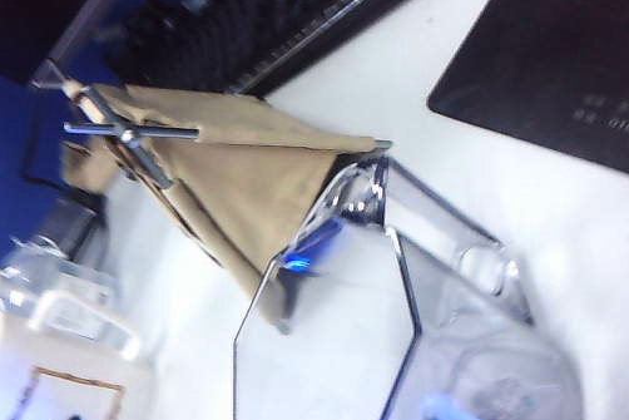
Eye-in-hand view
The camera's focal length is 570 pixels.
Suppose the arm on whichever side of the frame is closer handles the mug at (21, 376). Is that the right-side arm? no
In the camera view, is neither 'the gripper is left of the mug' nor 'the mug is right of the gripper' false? no
